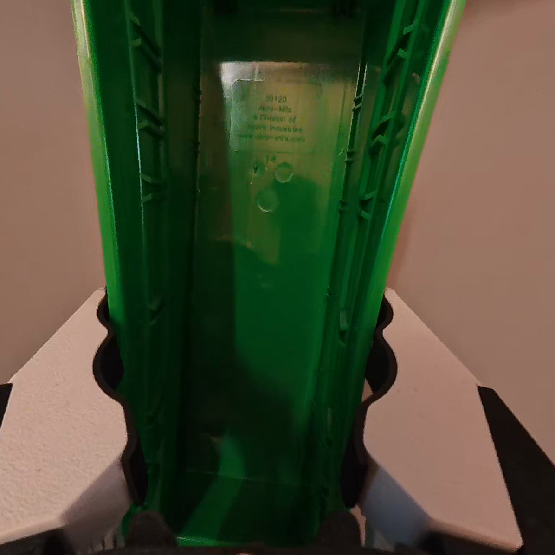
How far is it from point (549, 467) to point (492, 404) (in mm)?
16

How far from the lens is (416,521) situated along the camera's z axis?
0.196 feet

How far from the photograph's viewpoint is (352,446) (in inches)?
2.84

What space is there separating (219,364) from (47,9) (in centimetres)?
35.2

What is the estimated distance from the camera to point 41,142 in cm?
33.5

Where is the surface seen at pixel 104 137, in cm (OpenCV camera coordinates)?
(-4.9, -3.8, 10.5)

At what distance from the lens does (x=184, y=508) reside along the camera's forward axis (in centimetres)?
19.0

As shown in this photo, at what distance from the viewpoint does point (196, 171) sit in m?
0.182

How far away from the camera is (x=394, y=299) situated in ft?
0.401

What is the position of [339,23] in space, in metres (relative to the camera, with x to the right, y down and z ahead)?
(0.025, -0.108, 0.179)

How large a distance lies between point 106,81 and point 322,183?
0.104 metres

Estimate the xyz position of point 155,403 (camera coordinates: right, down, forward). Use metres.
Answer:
(-0.053, 0.055, 0.149)

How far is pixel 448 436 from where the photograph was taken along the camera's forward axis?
0.074 metres

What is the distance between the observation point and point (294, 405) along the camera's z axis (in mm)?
202

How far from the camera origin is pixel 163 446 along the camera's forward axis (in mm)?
165
